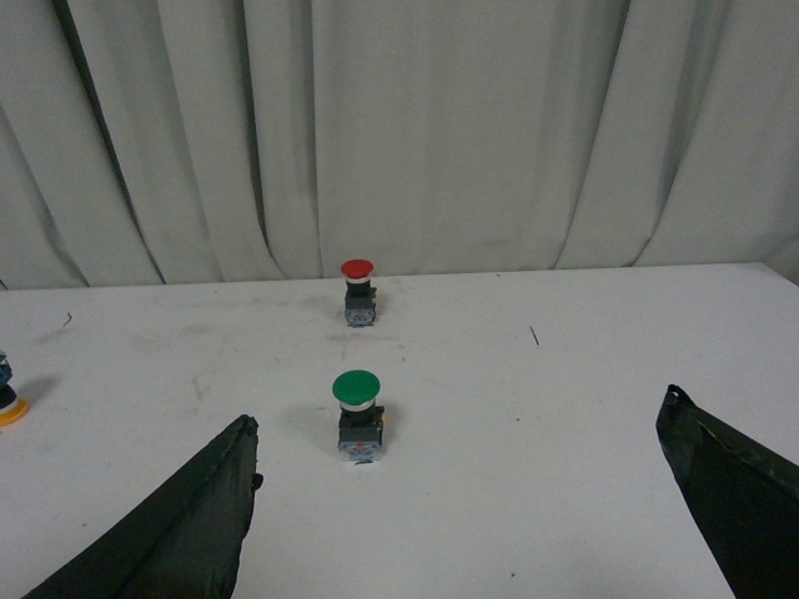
Would you say the green button @ column 356, row 387 is left or right of the gripper? Return JSON.
Answer:
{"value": "left"}
The green button @ column 356, row 387 — how far ahead of the fingertips along the approach axis? (in inches) Roughly is fine. Return JSON.
Answer:
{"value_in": 9}
